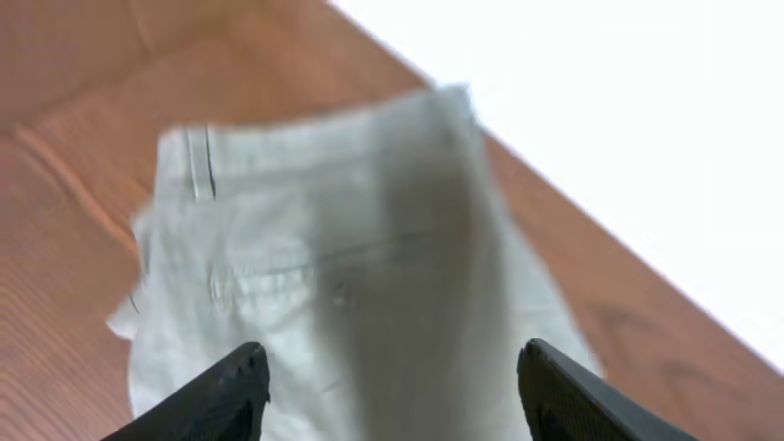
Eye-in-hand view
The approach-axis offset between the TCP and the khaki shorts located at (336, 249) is 0.252 m.
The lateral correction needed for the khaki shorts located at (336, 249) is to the left.
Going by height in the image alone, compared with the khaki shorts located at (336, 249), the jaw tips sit lower.
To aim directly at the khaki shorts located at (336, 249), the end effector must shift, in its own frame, down.
